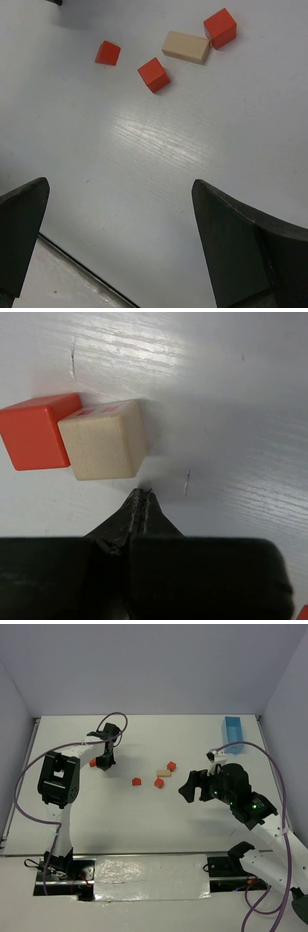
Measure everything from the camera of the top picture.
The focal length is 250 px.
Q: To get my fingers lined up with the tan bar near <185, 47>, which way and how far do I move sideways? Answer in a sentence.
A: The lateral shift required before the jaws line up with the tan bar near <185, 47> is 79 mm to the right.
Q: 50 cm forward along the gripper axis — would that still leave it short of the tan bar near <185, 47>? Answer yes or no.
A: no
